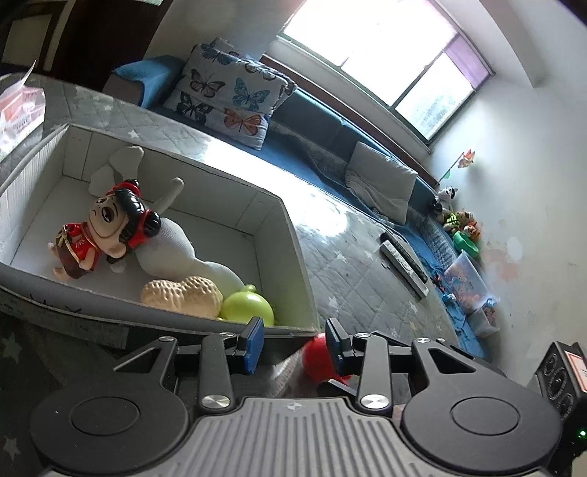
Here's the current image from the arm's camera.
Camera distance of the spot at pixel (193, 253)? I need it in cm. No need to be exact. 24 centimeters
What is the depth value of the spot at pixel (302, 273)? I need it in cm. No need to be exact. 26 centimeters
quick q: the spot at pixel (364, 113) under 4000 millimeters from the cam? Yes
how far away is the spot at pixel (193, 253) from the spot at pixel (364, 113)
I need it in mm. 2569 millimeters
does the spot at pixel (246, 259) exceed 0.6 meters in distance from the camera No
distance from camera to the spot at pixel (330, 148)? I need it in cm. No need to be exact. 184 centimeters
